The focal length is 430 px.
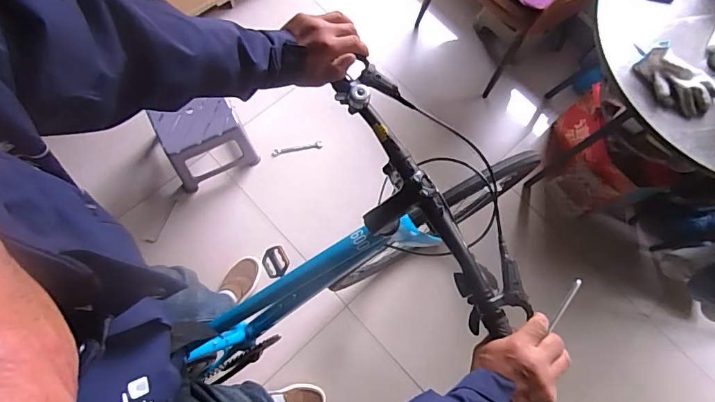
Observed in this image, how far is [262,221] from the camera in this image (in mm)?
1548

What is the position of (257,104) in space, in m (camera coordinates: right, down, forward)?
(-0.376, -0.364, 1.613)

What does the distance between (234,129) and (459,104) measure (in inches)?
35.78

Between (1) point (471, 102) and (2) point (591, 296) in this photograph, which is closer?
(2) point (591, 296)

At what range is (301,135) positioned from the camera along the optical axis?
1628 mm

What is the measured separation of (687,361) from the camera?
150.1 cm

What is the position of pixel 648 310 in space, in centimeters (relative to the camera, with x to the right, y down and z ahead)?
(103.5, 39.0, 153.3)

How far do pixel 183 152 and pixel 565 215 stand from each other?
4.411ft

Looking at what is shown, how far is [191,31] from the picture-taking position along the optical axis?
441mm

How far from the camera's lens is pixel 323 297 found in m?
1.481

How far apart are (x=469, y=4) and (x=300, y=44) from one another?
4.626 ft

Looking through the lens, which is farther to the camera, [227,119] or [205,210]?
[205,210]

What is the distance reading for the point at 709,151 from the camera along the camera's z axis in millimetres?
956

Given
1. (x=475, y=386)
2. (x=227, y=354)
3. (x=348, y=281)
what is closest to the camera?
(x=475, y=386)

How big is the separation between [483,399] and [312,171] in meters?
1.204

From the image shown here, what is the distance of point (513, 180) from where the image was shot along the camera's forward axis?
1.270 m

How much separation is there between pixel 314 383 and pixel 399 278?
0.456m

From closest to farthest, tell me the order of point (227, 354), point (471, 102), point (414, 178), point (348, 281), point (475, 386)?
point (475, 386)
point (414, 178)
point (227, 354)
point (348, 281)
point (471, 102)

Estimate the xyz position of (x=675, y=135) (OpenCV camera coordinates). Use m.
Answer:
(0.716, -0.147, 0.971)

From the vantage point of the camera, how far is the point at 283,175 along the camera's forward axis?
5.272 feet

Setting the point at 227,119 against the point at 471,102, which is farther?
the point at 471,102

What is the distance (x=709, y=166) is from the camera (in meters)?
0.952

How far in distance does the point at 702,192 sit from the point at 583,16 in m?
0.824
